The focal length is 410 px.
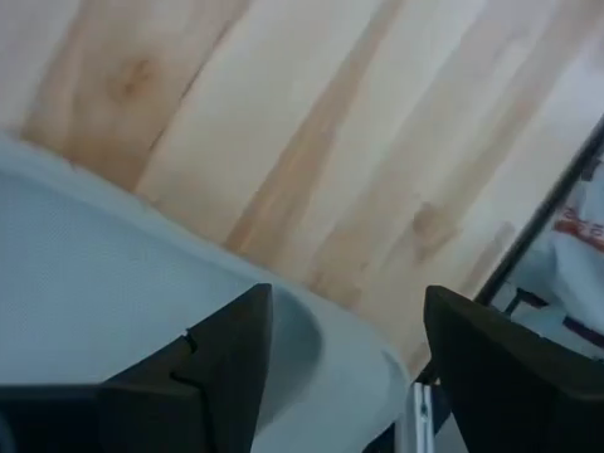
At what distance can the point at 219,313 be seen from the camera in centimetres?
8.6

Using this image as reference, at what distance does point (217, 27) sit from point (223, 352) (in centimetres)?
12.5

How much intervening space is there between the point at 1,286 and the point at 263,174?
101 mm

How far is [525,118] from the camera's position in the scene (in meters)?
0.243

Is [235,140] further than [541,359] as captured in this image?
Yes

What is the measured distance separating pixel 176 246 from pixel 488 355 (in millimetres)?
113

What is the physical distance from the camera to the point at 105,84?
14.0cm

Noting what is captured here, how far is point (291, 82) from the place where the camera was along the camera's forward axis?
0.555 ft

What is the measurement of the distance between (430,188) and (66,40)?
0.598 ft

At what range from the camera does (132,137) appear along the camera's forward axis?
15.1 cm

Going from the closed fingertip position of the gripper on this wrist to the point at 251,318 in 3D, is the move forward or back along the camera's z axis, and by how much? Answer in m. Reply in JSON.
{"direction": "back", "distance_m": 0.027}

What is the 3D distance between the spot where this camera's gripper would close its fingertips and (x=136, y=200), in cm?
8.6

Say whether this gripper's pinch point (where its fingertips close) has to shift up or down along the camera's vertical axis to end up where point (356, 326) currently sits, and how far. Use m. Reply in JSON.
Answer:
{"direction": "down", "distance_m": 0.034}

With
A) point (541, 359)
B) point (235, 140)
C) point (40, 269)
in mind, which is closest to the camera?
point (541, 359)

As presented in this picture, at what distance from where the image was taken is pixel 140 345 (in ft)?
0.511

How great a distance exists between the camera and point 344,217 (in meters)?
0.210

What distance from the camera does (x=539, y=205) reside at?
28.7cm

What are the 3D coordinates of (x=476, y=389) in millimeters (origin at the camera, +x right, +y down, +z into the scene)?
(34, 32, 78)

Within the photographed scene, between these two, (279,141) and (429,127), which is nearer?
(279,141)

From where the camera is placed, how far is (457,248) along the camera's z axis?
263 mm

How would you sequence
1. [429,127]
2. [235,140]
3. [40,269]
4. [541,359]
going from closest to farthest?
[541,359]
[40,269]
[235,140]
[429,127]

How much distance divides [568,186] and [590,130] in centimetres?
4.1

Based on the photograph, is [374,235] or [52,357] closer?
[52,357]

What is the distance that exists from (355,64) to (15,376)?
0.580ft

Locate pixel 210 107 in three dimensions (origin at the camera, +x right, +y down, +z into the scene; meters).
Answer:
(-0.035, -0.046, 0.159)

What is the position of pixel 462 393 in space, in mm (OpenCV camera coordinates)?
(34, 35, 84)

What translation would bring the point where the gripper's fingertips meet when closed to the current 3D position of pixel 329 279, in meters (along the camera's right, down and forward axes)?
(0.002, 0.009, 0.114)
